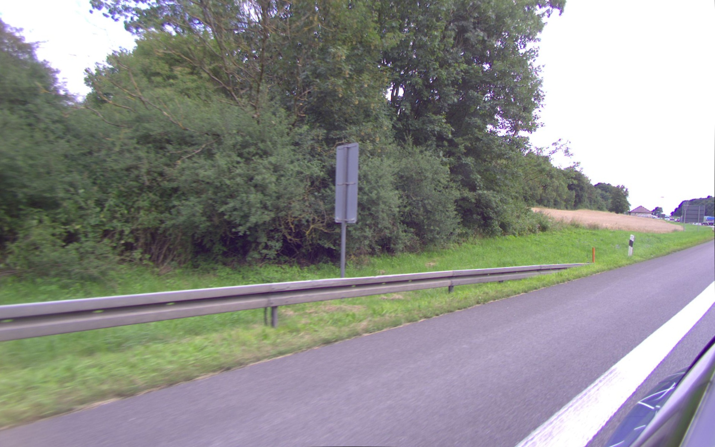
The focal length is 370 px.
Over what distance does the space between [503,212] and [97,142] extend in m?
16.2

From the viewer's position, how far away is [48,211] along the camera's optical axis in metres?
7.19

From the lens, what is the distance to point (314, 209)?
31.2 ft

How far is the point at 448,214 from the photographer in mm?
13313

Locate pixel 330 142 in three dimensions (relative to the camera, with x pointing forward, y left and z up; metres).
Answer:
(11.34, 0.69, 2.26)

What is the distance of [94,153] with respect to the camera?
828cm

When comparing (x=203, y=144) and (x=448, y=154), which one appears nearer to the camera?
(x=203, y=144)

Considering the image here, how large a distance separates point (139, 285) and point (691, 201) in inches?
3555

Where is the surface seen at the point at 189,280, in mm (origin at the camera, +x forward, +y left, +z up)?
(7748, 3423, -1236)

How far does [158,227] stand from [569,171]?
25606mm

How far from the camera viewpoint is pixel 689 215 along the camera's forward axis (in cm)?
6829

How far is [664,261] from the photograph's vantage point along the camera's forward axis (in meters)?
14.0

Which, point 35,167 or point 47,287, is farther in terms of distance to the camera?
point 35,167

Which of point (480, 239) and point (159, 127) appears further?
point (480, 239)

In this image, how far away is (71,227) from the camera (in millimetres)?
7304

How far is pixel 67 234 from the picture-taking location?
312 inches

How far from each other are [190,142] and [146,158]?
40.5 inches

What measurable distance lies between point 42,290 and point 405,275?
748 cm

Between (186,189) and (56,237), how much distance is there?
2801 millimetres

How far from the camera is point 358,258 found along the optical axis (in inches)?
451

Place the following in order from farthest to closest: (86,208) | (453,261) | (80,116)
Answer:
(453,261), (80,116), (86,208)

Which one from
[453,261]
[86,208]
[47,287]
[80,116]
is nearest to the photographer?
[47,287]

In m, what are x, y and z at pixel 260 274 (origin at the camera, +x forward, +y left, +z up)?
(8.77, 2.18, -1.26)
